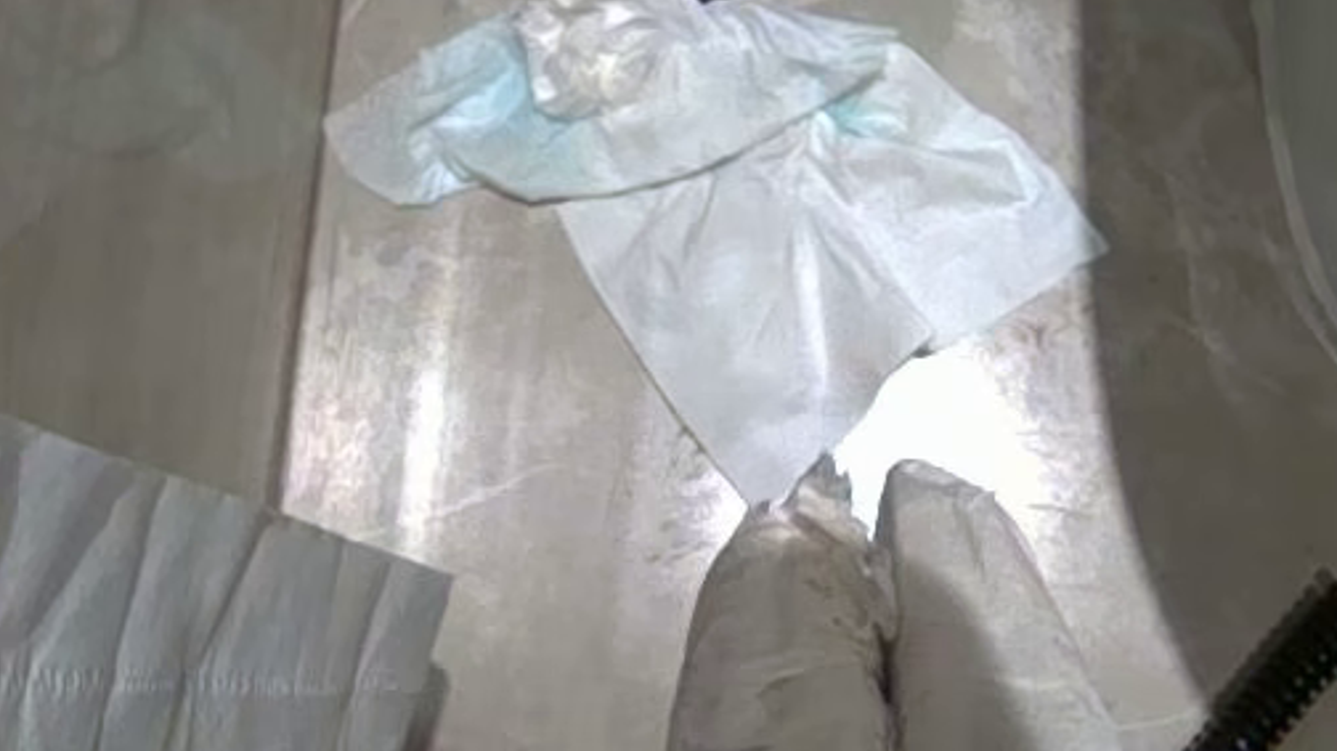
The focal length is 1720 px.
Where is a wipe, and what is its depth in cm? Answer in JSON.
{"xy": [810, 216], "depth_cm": 62.8}
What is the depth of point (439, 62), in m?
0.63
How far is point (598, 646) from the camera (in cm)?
62.5
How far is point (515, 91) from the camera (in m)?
0.63
